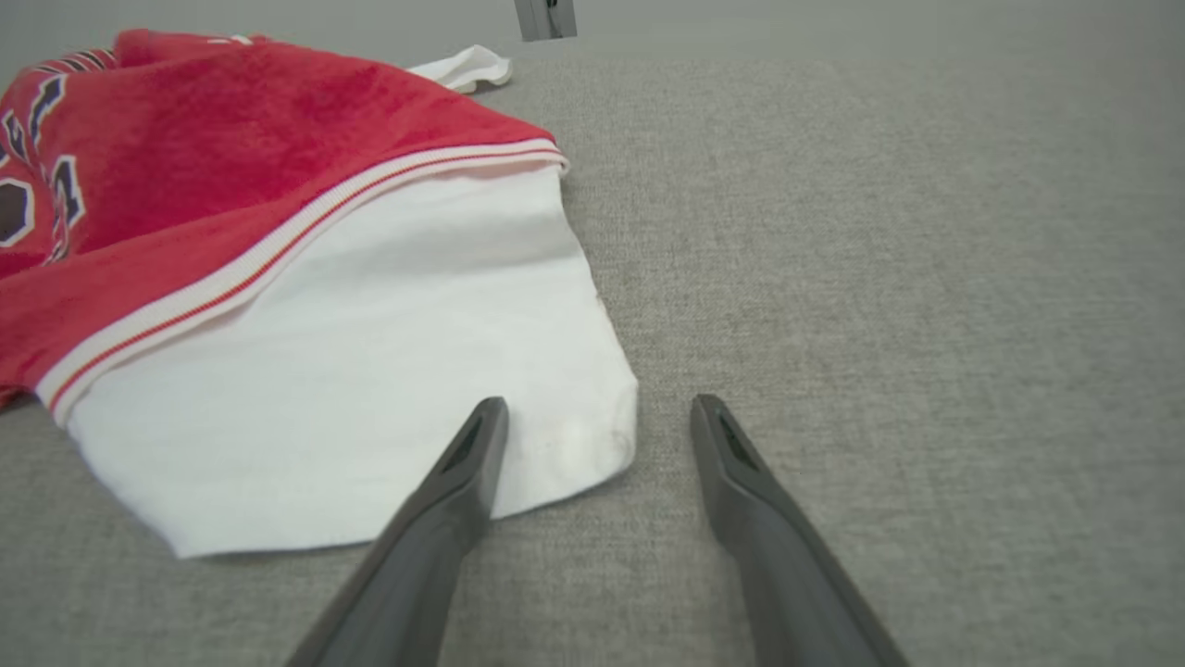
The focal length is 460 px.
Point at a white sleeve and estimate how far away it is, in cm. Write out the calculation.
Position in the image: (370, 371)
Edge pixels: (102, 481), (599, 300)
Size in the image = √((599 − 102)² + (481 − 300)²) = 529 px
Actual size ≈ 12.2 cm
Distance from the camera = focal length × actual size / size in the image = 460 × 12.2 / 529 = 10.6 cm
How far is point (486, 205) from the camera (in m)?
0.127
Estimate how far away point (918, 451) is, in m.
0.092
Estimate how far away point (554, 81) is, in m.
0.217
